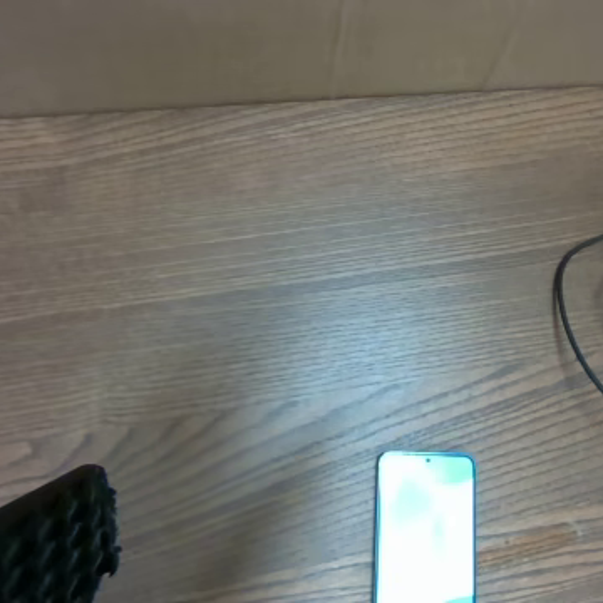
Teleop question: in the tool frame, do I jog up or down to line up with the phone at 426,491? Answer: down
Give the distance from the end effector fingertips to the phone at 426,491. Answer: 13.3 inches
